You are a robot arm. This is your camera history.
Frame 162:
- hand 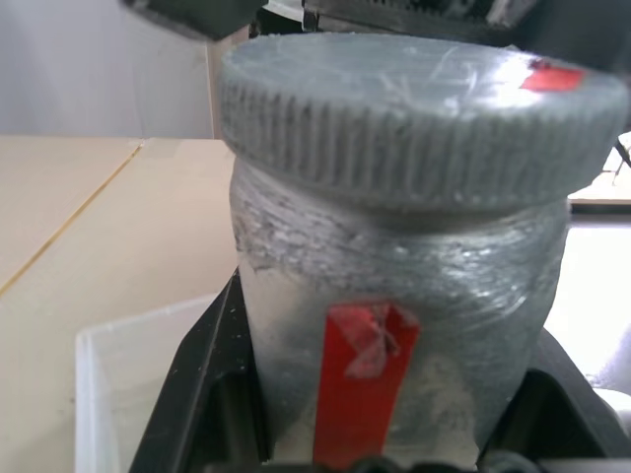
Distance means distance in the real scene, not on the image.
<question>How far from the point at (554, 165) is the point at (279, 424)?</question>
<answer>5.6 cm.</answer>
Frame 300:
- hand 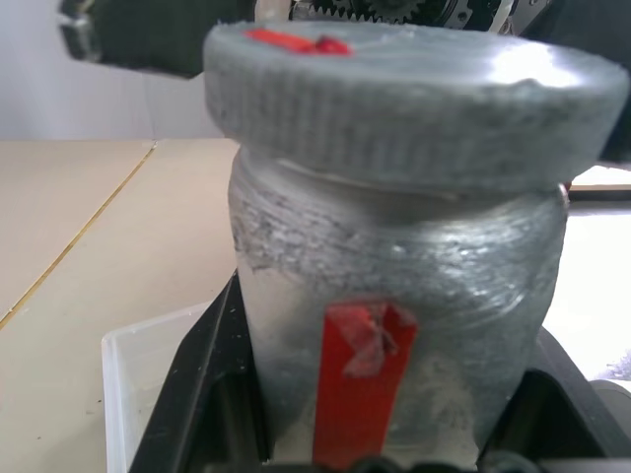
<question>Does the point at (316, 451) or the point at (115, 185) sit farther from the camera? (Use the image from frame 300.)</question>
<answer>The point at (115, 185).</answer>
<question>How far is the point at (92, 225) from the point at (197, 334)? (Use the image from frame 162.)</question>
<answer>37.9 cm.</answer>
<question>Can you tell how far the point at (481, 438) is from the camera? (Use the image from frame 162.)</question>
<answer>6.3 cm.</answer>
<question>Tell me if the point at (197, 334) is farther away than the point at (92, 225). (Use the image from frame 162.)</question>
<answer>Nope.</answer>
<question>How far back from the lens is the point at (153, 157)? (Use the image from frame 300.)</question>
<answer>54.3 cm.</answer>
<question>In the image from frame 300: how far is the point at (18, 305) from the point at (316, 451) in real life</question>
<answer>33.5 cm.</answer>
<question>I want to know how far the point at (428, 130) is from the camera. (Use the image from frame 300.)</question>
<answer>4.8 cm.</answer>
